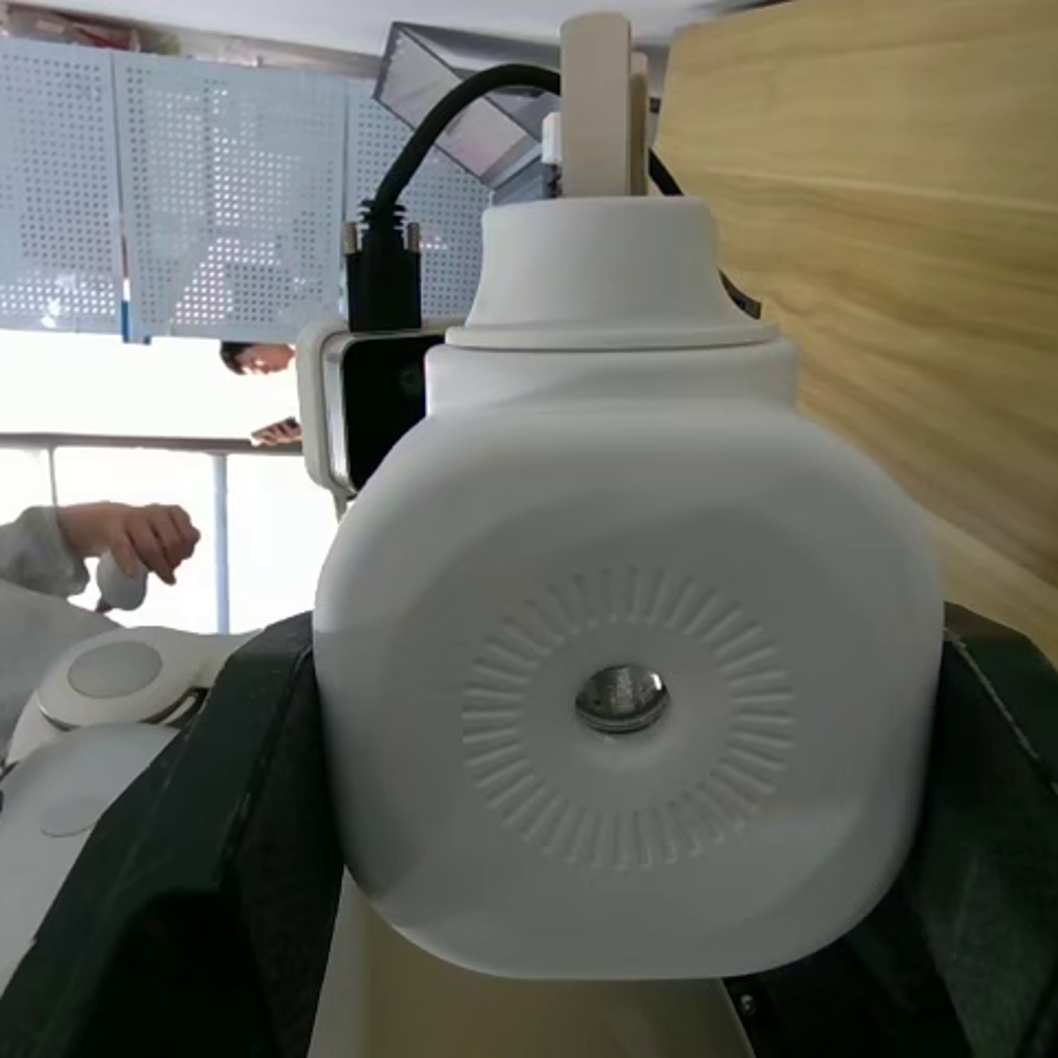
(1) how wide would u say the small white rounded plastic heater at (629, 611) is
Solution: Roughly 55 millimeters
